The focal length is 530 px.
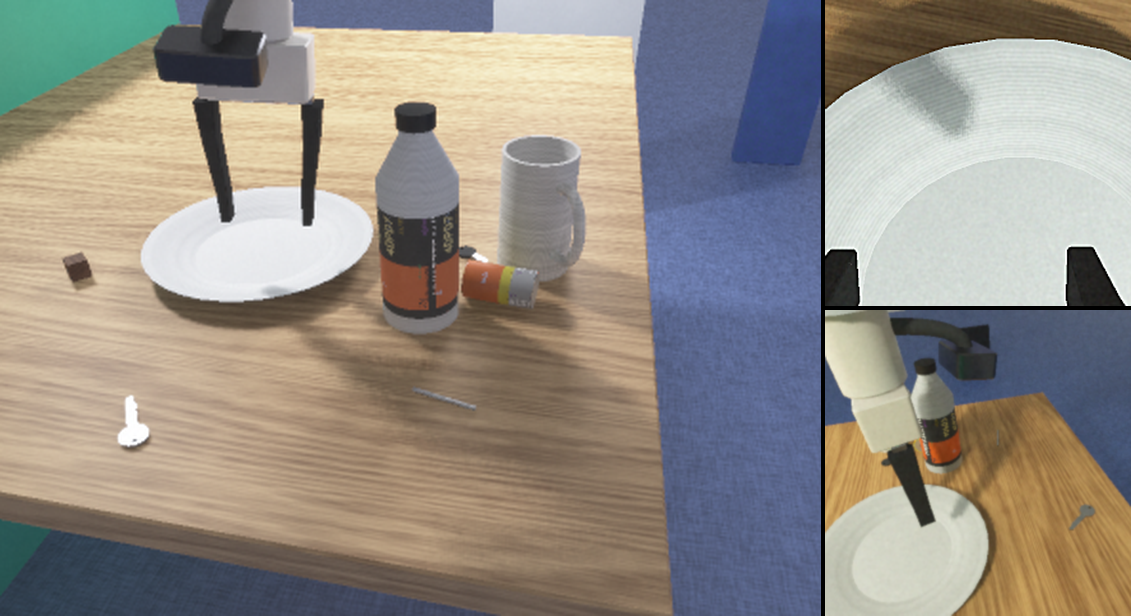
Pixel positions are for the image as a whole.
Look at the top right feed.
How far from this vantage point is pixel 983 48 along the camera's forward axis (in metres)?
0.188

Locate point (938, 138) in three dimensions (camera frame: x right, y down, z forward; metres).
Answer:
(-0.015, -0.005, 0.205)

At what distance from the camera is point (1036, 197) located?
218 millimetres

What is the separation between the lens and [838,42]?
0.204 m

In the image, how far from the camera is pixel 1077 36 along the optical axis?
0.207m

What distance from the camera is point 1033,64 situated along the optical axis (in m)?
0.192

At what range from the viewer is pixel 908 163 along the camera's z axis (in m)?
0.208

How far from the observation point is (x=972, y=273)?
0.225 meters

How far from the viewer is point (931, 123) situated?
0.201 meters

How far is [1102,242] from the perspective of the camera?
22.4 cm
